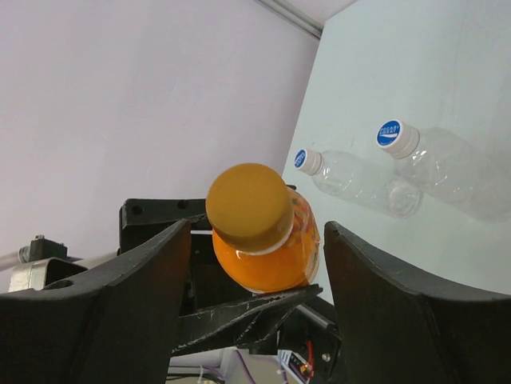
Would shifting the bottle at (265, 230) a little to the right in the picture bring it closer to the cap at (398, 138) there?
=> yes
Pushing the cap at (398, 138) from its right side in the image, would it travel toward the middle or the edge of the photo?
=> the middle
